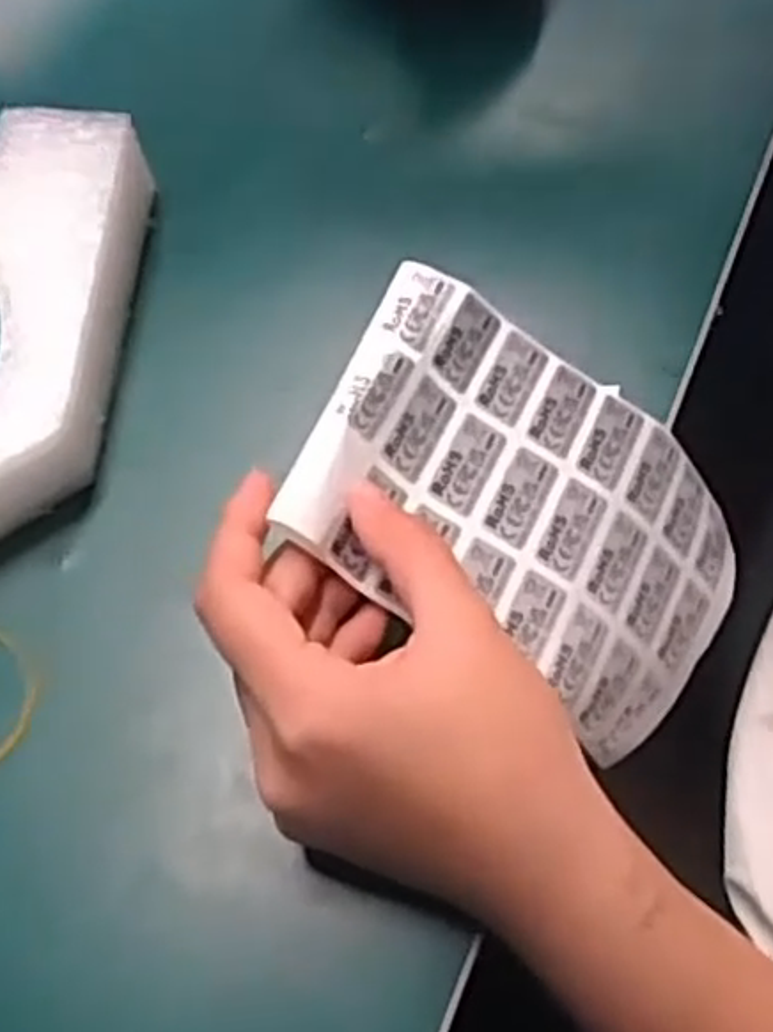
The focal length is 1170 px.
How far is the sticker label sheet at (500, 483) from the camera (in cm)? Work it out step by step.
Edges: (337, 386), (708, 649)
Physical size ~ 14.2 cm
Size in pixels = sqrt((708 - 337)**2 + (649 - 386)**2) = 455 px
Distance = focal length * physical size / size in pixels = 1170 * 14.2 / 455 = 36.5 cm
